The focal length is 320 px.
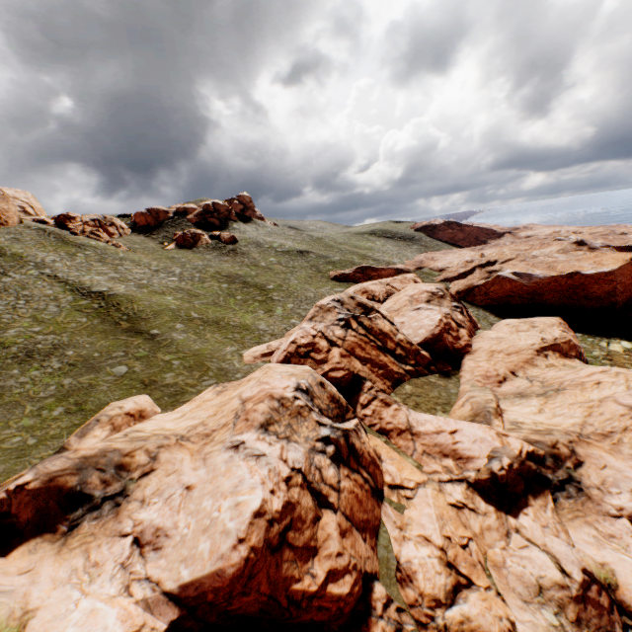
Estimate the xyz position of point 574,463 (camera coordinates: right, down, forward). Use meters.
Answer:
(17.84, 10.20, 21.83)

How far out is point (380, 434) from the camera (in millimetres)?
25688

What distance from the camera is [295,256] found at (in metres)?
67.6

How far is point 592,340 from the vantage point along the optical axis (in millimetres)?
43844

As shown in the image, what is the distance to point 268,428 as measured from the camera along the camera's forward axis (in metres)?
18.2

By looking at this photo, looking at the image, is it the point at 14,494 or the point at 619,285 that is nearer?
the point at 14,494

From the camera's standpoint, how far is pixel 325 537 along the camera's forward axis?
14758mm

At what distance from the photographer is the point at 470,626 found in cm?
1427

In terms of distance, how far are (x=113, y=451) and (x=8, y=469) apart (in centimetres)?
685

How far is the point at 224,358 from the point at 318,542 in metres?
21.1

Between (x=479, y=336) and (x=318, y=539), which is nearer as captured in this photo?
(x=318, y=539)

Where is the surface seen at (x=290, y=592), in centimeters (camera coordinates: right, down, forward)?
(-102, 1127, 1285)

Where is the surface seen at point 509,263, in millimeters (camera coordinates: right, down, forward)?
(36198, -9906, 59250)

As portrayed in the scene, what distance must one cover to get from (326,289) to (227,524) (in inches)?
1714

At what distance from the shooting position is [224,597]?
1173 cm

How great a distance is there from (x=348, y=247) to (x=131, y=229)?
50020mm

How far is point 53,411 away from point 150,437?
33.6 feet

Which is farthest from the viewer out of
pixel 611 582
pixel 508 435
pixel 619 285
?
pixel 619 285

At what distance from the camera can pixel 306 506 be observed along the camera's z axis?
49.9 ft

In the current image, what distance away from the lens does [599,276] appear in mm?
48531

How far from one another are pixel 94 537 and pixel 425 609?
15913 millimetres

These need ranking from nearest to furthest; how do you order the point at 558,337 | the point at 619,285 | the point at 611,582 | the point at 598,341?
the point at 611,582
the point at 558,337
the point at 598,341
the point at 619,285

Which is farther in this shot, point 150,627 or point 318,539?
point 318,539
